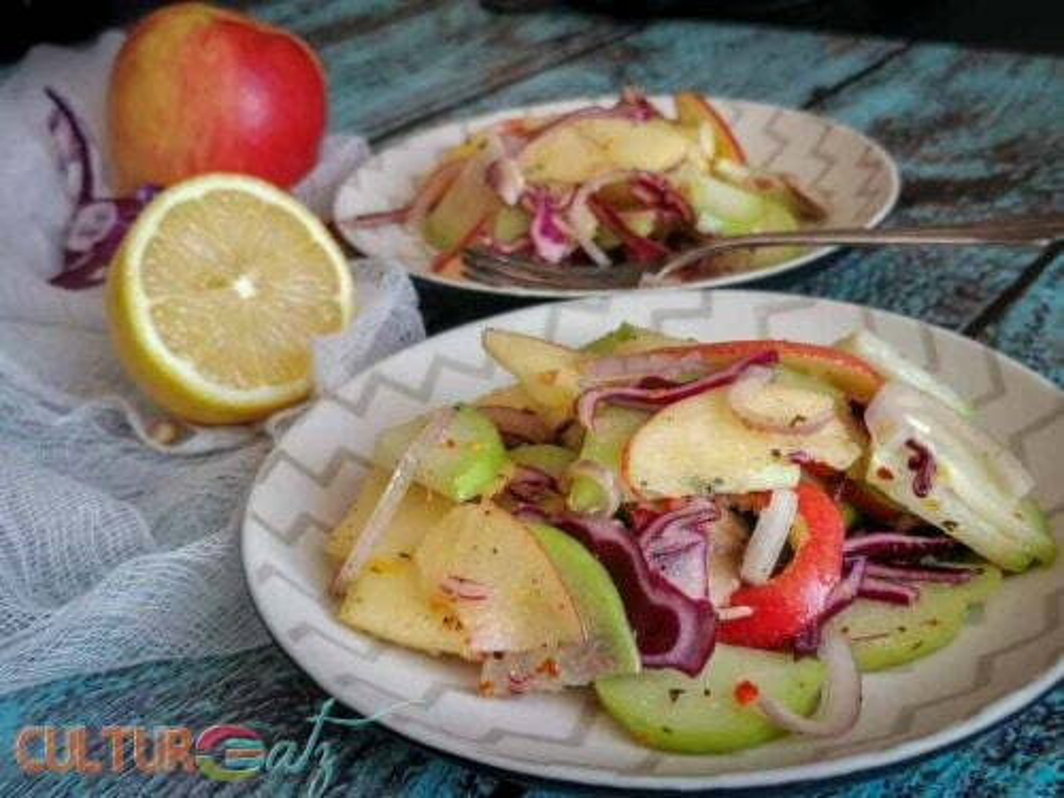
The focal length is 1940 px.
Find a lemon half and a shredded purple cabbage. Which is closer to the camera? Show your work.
Lemon half: pixel (226, 298), depth ≈ 53.3 cm
Shredded purple cabbage: pixel (88, 203), depth ≈ 64.7 cm
Comparison: 53.3 < 64.7
Answer: lemon half
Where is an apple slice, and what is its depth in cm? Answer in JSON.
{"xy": [733, 445], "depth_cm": 42.8}
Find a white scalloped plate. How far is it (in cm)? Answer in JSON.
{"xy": [752, 126], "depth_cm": 66.8}
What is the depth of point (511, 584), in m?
0.412
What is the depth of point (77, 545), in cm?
47.3
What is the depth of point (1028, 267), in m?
0.556
